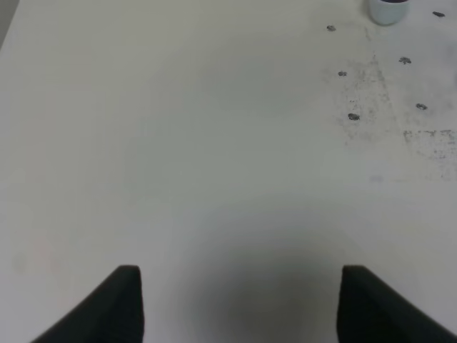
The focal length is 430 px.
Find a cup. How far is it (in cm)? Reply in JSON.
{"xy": [388, 12], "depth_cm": 51.7}
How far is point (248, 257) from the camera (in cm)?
37.4
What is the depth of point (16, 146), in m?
0.45
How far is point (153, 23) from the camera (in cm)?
54.9
